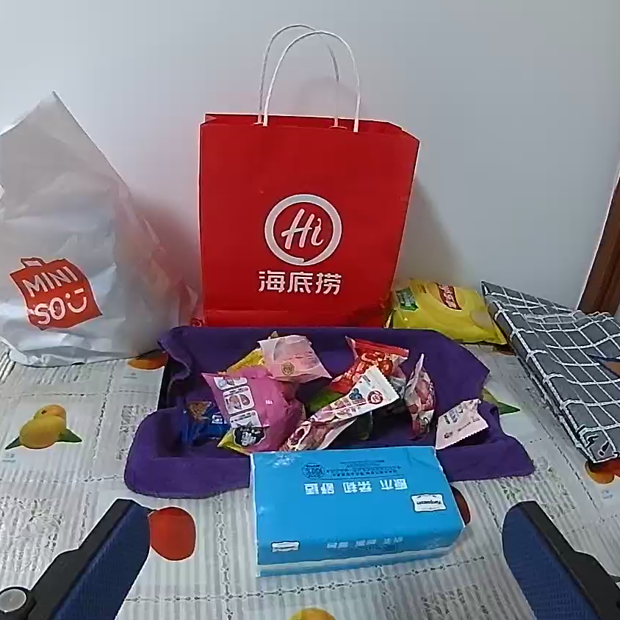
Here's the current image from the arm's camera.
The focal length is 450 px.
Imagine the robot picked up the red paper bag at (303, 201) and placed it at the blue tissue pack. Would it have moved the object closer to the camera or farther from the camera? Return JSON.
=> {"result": "closer"}
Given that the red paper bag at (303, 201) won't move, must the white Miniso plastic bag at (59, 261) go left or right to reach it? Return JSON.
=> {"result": "right"}
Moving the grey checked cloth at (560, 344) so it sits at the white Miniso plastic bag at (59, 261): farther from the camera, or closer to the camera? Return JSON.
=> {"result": "closer"}
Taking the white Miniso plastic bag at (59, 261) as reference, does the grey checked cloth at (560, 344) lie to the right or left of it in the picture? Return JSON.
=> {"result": "right"}
